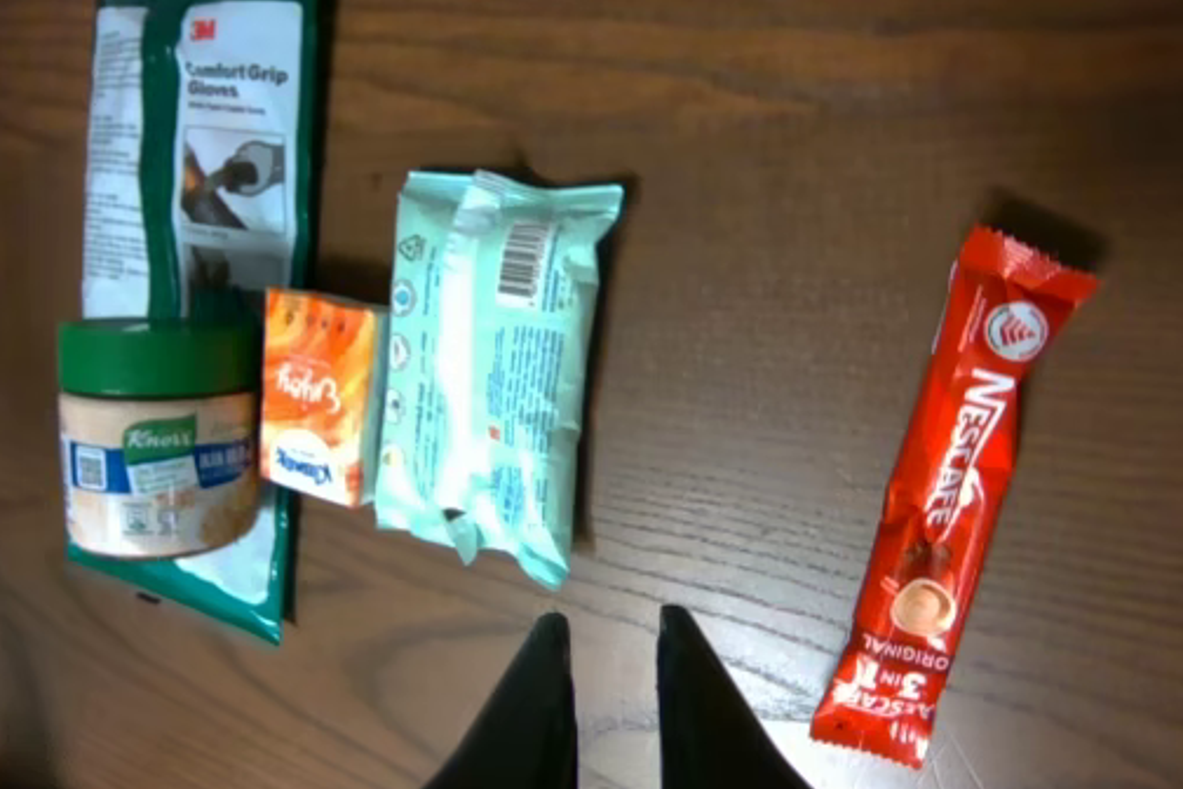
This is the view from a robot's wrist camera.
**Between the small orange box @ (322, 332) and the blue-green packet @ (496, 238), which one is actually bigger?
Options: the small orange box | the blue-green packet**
the blue-green packet

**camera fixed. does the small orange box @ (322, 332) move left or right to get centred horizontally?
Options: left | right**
right

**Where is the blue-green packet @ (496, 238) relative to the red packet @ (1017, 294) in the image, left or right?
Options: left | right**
left

